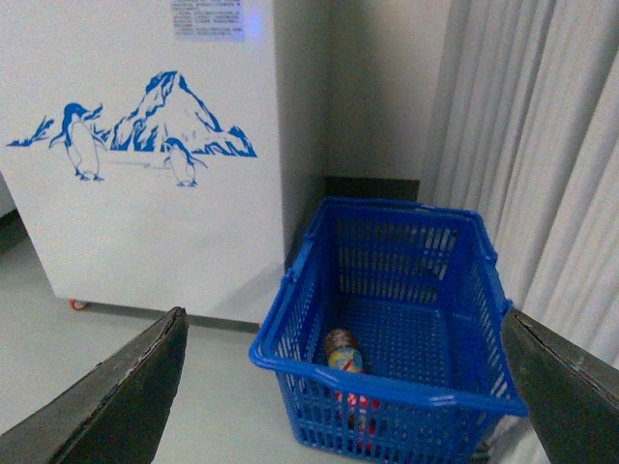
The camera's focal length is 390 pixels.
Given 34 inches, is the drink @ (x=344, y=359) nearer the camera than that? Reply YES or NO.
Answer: YES
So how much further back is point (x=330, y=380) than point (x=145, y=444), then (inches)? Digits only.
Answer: 15.2
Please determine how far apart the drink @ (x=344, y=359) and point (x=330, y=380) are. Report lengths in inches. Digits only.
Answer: 9.2
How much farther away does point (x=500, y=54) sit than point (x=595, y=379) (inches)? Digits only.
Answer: 21.5
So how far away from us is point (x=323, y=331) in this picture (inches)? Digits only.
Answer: 30.9
